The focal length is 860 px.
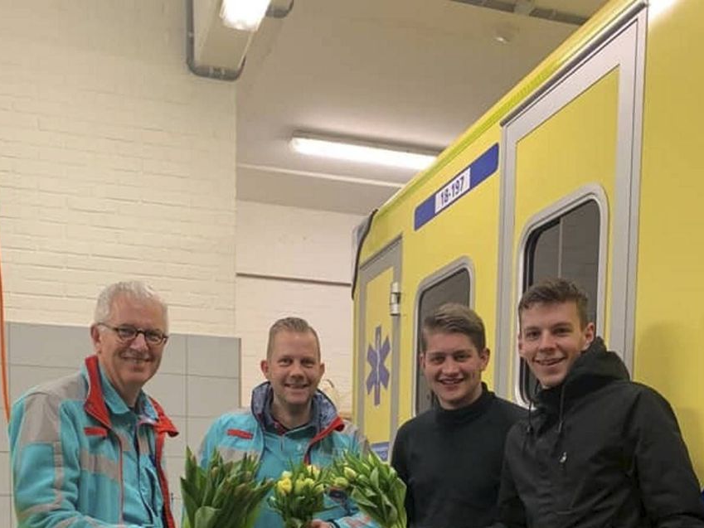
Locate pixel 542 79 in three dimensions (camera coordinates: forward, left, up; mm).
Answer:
(2609, -580, 560)

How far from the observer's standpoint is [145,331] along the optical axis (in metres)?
2.27

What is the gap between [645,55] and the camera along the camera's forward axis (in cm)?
203

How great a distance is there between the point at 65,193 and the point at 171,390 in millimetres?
1472

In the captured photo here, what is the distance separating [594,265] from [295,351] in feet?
2.85

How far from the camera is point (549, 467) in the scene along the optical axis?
1.96 meters

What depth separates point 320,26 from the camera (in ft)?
20.6

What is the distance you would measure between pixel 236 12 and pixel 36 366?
254 cm

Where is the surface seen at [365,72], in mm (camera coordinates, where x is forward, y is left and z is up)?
(6965, -108, 1545)

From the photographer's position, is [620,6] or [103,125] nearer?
[620,6]

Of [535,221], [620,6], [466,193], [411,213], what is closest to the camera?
[620,6]

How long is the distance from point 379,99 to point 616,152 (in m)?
5.45

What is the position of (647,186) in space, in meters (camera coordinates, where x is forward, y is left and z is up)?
(1.97, -0.68, 0.18)

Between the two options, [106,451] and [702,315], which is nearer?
[702,315]

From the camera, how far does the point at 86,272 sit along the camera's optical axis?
574cm

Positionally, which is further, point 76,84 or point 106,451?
point 76,84

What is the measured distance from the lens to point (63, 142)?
574 centimetres

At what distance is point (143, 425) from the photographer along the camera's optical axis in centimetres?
236

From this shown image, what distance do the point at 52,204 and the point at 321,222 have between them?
528 cm

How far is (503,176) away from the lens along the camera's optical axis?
2884 mm

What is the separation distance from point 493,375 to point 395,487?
0.99m

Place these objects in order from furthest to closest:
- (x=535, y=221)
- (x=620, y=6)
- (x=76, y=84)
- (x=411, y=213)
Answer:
1. (x=76, y=84)
2. (x=411, y=213)
3. (x=535, y=221)
4. (x=620, y=6)

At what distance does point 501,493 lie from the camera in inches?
86.6
